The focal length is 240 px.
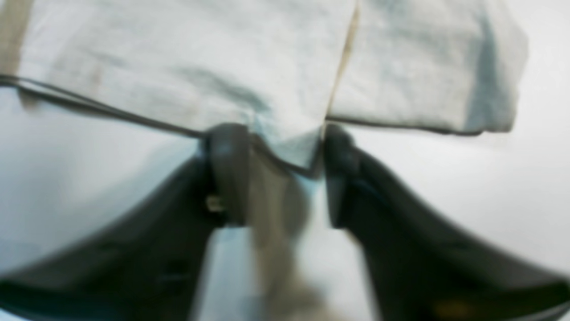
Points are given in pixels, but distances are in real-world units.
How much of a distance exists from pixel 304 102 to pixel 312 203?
4.5 cm

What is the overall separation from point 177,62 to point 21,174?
0.091 metres

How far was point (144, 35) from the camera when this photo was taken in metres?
0.101

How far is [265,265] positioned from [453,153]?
4.06 inches

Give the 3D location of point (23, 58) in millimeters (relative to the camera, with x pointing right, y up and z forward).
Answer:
(-115, 45, 104)

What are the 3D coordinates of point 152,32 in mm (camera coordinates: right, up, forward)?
(-56, 54, 102)

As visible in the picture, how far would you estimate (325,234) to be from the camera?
11.4cm

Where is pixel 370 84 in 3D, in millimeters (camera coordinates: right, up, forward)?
(36, 33, 104)

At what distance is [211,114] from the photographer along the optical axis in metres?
0.104

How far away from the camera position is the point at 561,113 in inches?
4.53

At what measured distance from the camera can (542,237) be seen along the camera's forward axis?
0.118 meters

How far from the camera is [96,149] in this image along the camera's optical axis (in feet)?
0.363

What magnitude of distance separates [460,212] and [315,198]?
7.1cm

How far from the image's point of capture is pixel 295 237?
0.372ft

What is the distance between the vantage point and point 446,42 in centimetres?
10.1

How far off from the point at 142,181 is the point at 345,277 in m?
0.104

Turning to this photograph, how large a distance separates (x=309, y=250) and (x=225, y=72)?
8.7cm

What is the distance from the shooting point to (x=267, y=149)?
0.103 metres
